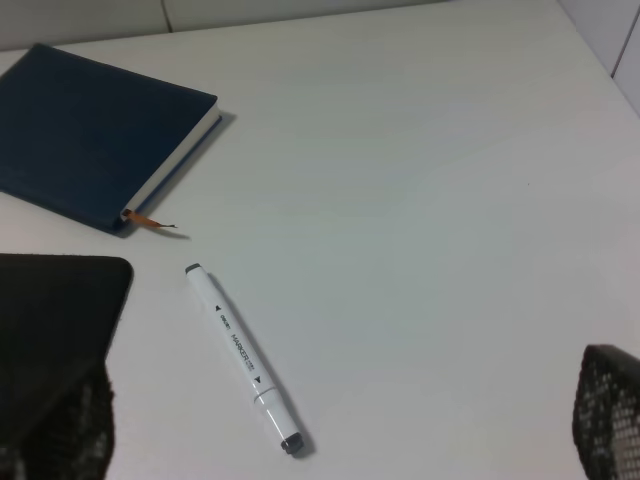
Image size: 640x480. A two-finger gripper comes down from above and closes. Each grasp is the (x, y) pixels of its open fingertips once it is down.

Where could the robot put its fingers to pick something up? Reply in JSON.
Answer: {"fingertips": [[216, 366], [266, 341]]}

